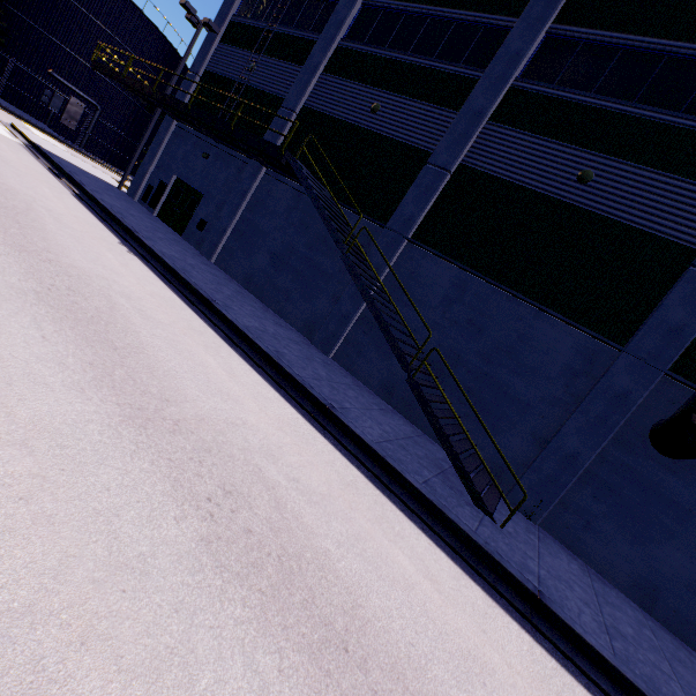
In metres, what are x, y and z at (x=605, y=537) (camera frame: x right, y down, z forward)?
(6.36, 4.70, 9.18)

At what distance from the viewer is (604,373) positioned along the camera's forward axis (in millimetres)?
9606

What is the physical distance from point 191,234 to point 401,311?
11.9 m

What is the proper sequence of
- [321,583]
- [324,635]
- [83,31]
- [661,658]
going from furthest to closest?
[83,31]
[661,658]
[321,583]
[324,635]

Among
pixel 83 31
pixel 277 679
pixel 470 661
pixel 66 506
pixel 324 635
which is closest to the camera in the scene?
pixel 277 679

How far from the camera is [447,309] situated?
11879mm

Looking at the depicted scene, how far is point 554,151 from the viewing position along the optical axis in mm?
11204

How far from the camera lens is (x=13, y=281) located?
5.58 m

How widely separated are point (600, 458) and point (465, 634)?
7107 millimetres

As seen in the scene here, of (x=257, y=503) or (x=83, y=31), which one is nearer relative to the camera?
(x=257, y=503)

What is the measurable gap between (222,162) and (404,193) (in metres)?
10.0

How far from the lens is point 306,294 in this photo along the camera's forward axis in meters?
14.5

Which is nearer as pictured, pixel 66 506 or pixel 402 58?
pixel 66 506

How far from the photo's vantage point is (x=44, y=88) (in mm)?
29318

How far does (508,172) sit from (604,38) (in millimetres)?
4353

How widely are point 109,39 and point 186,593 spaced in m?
42.6

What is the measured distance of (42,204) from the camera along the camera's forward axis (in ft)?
33.3

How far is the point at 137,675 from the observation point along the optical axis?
2.22 m

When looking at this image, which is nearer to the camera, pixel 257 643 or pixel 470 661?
pixel 257 643

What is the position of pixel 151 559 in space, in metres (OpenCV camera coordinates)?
(-1.61, 1.73, 2.95)

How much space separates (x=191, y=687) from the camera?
2.33 m

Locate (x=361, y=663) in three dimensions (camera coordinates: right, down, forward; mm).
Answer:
(122, 2826, 3252)

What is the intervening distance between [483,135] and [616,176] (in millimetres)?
4158
